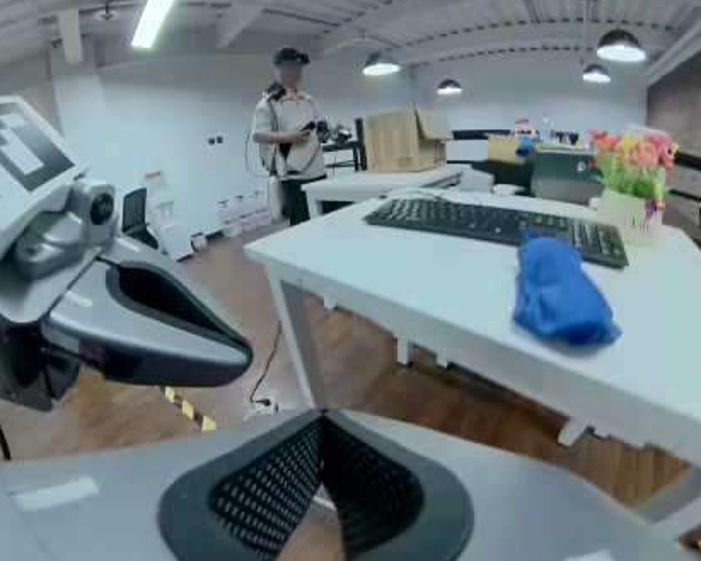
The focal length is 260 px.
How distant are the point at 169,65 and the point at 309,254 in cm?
405.7

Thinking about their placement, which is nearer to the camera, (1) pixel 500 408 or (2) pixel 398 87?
(1) pixel 500 408

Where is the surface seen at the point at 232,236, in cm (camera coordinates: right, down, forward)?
(-165.5, -63.8, 339.2)

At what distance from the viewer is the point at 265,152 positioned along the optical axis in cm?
159.0

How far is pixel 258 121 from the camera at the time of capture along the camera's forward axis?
1401 mm

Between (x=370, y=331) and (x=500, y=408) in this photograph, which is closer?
(x=500, y=408)

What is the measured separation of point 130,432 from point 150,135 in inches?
128.87

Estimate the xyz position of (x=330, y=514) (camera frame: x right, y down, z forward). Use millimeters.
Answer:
(-47, 710, 618)

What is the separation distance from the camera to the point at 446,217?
0.431 metres

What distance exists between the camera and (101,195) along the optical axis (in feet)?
0.299

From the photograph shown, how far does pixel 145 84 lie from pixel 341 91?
10.576 feet

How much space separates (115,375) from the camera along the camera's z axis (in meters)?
0.087

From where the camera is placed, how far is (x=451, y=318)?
232 mm

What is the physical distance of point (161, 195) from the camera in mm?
2520

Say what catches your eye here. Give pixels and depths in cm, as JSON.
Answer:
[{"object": "cloth", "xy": [561, 292], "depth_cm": 19.1}]

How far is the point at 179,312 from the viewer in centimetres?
13.4

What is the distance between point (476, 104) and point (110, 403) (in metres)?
6.639

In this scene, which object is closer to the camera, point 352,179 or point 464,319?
point 464,319
